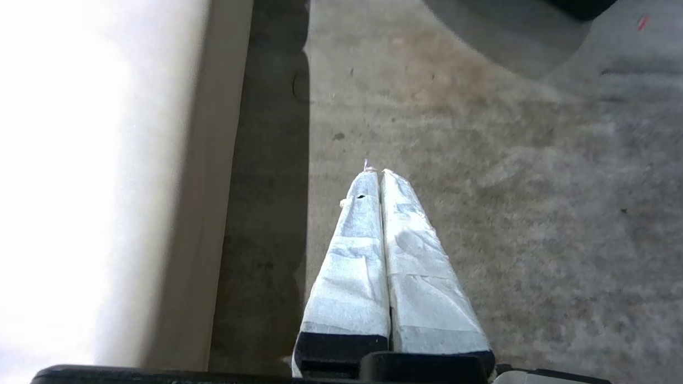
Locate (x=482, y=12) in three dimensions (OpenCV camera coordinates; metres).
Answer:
(0.411, -0.522, 1.053)

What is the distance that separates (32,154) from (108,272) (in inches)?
4.58

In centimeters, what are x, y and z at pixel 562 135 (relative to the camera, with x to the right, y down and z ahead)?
(55.4, -14.2, 89.8)

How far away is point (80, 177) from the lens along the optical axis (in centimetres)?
28.5

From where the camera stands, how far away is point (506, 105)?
0.92m

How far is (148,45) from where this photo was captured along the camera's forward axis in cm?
34.5

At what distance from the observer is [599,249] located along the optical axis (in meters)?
0.78

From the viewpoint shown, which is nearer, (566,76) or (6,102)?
(6,102)

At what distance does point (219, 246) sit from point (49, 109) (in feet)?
0.89

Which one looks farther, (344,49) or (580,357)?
(344,49)

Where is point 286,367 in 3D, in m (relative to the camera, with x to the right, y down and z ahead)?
(-0.097, 0.312, 0.630)

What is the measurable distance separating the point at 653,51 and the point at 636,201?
1.754 ft

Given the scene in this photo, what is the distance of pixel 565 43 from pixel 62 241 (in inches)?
48.72

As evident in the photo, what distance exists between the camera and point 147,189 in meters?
0.30

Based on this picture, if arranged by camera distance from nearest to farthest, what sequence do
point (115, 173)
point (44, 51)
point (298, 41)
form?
point (115, 173) → point (44, 51) → point (298, 41)

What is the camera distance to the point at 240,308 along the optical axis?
665 millimetres

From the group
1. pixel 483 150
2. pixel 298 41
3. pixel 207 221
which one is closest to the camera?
pixel 207 221

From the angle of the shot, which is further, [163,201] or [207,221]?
[207,221]

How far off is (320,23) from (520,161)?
0.63 m

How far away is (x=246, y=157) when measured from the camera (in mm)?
792

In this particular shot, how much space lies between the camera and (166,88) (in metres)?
0.33

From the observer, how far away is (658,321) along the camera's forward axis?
72.8 centimetres

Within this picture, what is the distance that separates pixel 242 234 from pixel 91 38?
1.475 ft
